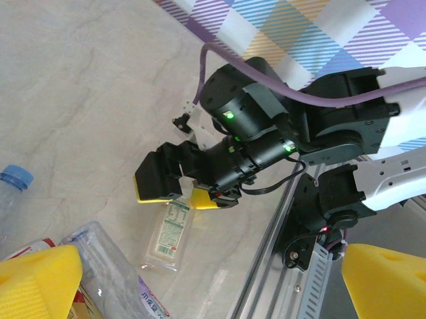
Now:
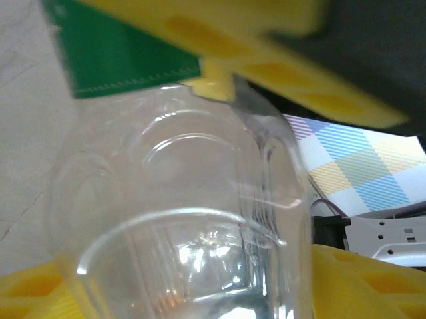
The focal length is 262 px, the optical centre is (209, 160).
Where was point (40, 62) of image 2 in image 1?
[104, 90]
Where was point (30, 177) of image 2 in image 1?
[112, 168]
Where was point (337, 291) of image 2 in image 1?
on the gripper
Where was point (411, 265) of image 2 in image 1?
[416, 194]
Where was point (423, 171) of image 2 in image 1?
out of view
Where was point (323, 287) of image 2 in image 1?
on the gripper
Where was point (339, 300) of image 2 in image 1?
on the gripper
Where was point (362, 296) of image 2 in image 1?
on the gripper
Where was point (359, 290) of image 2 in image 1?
on the gripper
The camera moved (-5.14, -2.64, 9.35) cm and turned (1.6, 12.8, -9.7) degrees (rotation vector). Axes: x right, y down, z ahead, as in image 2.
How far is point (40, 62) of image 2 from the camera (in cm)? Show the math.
In image 1: (104, 90)
Lens distortion: small
With the camera's turn undone = (104, 90) rotated by (-1.6, -12.8, 9.7) degrees = (45, 66)
Parallax in x = 45 − 40 = 5 px, too small to triangulate
Estimated depth ≈ 31.8 cm
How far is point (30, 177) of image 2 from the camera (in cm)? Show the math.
In image 1: (112, 168)
Lens distortion: small
With the camera's turn undone = (112, 168) rotated by (-1.6, -12.8, 9.7) degrees = (38, 153)
Parallax in y = 153 − 177 = -24 px
Pixels from centre = 153 − 160 = -7 px
Depth = (focal length × move down − pixels from centre × move ahead) ÷ parallax = (262 × (-2.64) − (-7) × 9.35) ÷ (-24) = (-691.68 − (-65.45)) ÷ (-24) = -626.23 ÷ (-24) = 26.1 cm
